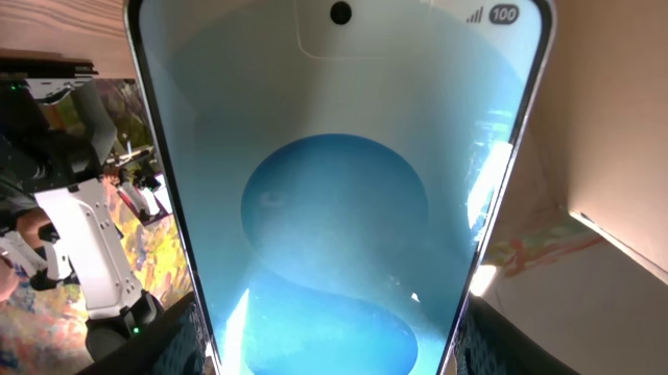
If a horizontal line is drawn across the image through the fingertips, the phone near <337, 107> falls above it.
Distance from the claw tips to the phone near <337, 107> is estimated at 6 cm.
